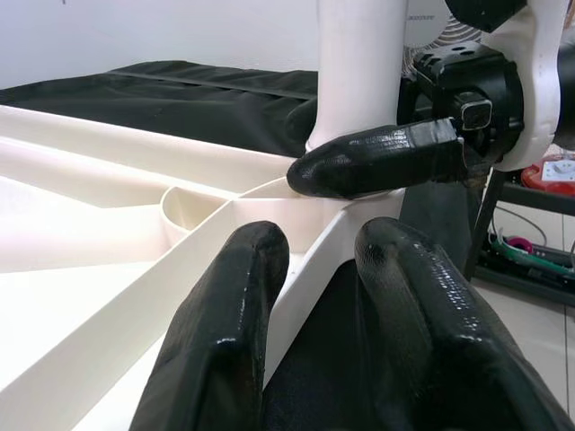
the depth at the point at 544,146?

146 mm.

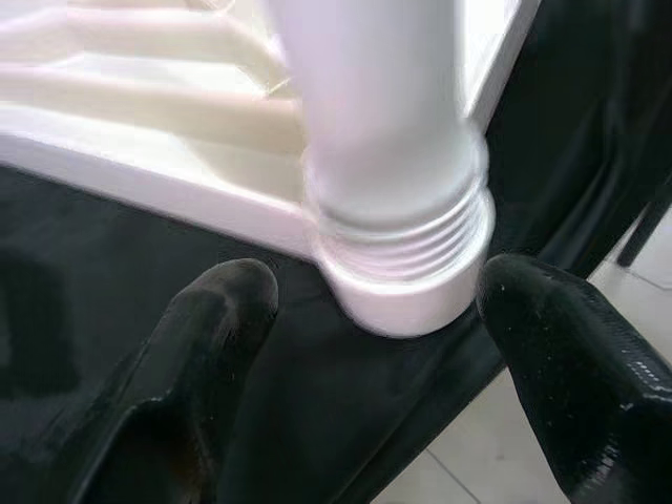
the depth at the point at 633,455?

56 mm.

